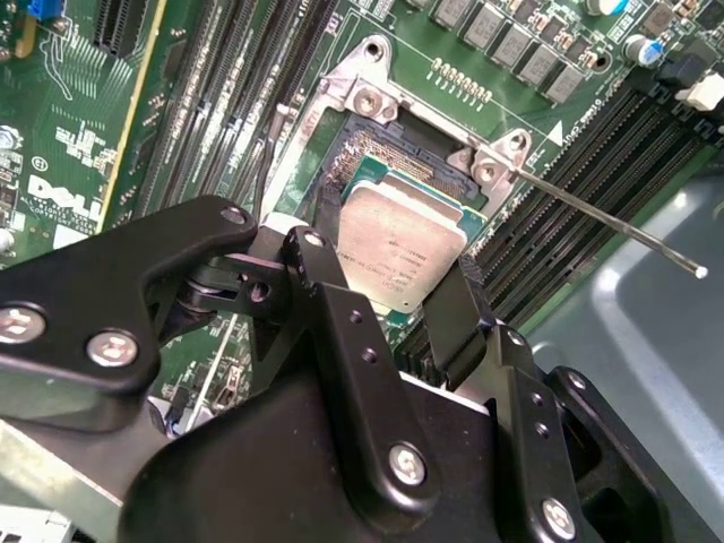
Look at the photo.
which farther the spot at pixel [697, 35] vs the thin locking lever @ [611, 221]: The spot at pixel [697, 35].
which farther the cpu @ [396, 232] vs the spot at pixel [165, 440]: The cpu @ [396, 232].
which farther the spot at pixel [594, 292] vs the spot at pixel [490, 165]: The spot at pixel [594, 292].
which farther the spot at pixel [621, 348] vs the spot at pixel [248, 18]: The spot at pixel [621, 348].
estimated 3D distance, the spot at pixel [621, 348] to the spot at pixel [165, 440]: 0.154 m.
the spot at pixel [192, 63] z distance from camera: 0.133 m.
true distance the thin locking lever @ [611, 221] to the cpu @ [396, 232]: 0.061 m.
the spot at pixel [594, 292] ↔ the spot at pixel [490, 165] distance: 0.074 m.
